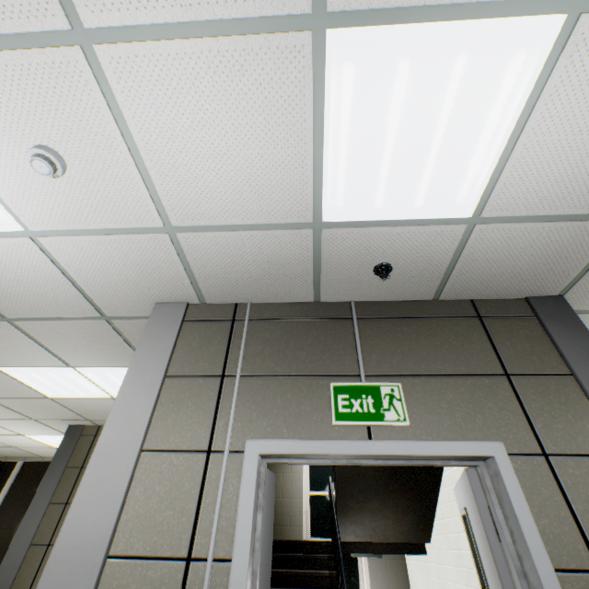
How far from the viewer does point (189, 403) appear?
2035 mm

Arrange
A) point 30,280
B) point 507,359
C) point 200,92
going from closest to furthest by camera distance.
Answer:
point 200,92
point 507,359
point 30,280

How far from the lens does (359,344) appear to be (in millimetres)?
2244

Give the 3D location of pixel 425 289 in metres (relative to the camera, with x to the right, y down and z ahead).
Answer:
(1.07, -0.04, 2.41)

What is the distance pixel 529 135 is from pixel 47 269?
3306 millimetres

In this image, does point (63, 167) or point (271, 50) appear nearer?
point (271, 50)

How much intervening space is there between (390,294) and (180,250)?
1701 mm

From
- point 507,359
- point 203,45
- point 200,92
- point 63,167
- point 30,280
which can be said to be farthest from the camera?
point 30,280

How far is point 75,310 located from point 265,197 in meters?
2.21

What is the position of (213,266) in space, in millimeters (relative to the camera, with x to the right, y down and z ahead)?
(-624, -215, 2258)

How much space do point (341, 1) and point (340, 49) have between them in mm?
146

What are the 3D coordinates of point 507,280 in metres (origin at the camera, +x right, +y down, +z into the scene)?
(1.67, -0.11, 2.31)

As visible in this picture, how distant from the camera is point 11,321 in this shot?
2.92 m

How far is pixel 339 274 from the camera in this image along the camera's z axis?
2299 millimetres

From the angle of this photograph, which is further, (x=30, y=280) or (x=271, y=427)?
(x=30, y=280)

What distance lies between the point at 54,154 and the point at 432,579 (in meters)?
7.06

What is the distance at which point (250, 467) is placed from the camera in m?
1.74

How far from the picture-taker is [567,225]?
1.91 m

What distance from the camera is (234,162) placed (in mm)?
1640

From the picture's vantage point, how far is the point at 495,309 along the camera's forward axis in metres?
2.41

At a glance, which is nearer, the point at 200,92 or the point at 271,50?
the point at 271,50

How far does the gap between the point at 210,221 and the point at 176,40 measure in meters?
0.91

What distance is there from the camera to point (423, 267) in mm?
2221
